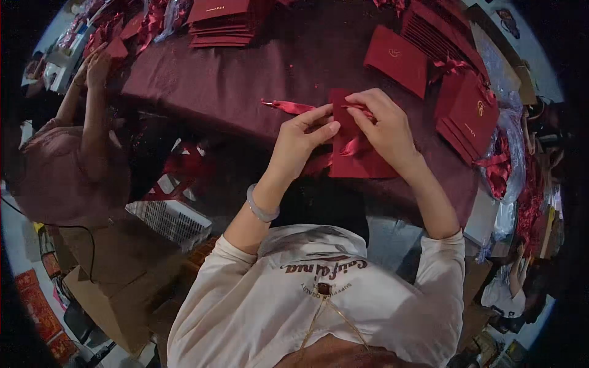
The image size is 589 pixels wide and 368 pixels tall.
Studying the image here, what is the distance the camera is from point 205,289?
0.702 ft

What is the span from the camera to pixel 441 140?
285mm

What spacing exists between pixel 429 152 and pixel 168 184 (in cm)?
141.1

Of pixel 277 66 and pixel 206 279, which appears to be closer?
pixel 206 279

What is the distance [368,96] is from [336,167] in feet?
0.395

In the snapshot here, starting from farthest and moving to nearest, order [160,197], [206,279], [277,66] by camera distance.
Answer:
1. [160,197]
2. [277,66]
3. [206,279]

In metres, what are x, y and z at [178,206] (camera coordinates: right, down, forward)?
(-0.738, 0.125, 1.096)

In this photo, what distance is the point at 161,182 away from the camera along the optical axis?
1075mm

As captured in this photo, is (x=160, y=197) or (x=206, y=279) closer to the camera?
(x=206, y=279)

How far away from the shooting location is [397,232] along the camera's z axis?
1.659 feet

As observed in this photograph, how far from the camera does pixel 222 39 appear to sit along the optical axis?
288 millimetres

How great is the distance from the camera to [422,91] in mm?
277

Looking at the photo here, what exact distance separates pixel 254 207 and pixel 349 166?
0.535 feet

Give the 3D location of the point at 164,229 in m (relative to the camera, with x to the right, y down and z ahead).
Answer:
(-0.915, 0.312, 1.144)

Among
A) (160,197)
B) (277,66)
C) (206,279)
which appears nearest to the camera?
(206,279)

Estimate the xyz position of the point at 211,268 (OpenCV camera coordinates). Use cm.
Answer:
(-12.8, 13.5, 27.2)

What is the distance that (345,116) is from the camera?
0.263m

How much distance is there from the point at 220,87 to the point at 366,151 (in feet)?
0.952

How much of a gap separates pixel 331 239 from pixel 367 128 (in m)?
0.295

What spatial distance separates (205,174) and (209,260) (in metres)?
0.884

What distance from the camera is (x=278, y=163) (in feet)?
0.860

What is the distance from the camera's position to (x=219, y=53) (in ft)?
0.973

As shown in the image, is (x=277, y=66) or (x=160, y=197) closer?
(x=277, y=66)
